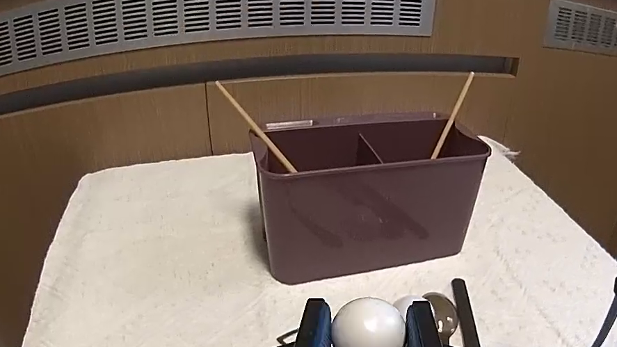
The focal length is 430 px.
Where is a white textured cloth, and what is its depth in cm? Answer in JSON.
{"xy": [161, 307], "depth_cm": 30.6}
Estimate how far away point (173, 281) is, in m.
0.332
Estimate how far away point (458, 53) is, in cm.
55.9
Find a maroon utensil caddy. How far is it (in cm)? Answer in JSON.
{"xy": [365, 203], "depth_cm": 32.3}
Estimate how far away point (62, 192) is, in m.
0.482
